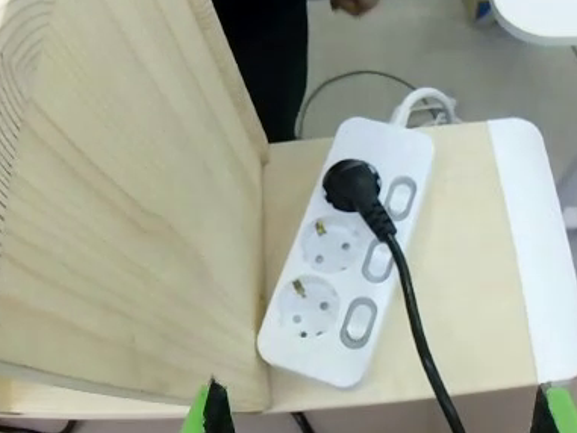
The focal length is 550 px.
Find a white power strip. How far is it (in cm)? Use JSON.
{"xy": [336, 282], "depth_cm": 33.9}
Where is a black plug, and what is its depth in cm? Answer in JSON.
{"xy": [350, 183], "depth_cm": 33.7}
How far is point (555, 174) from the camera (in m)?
1.420
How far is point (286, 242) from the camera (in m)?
0.385
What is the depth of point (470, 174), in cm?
39.4
